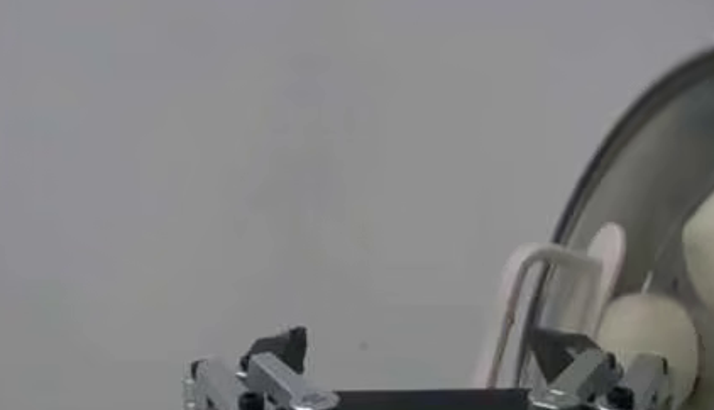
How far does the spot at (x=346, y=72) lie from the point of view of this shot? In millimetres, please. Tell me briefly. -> Looking through the camera, the spot at (x=346, y=72) is about 582 mm away.
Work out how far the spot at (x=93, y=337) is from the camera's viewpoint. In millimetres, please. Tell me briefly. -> The spot at (x=93, y=337) has a depth from the camera of 566 mm.
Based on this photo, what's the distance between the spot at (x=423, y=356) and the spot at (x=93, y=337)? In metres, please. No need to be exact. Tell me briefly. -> Measured in 3D, the distance from the spot at (x=423, y=356) to the spot at (x=93, y=337) is 0.33 m.
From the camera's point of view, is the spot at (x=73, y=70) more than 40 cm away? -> Yes
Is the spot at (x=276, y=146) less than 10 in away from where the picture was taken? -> No
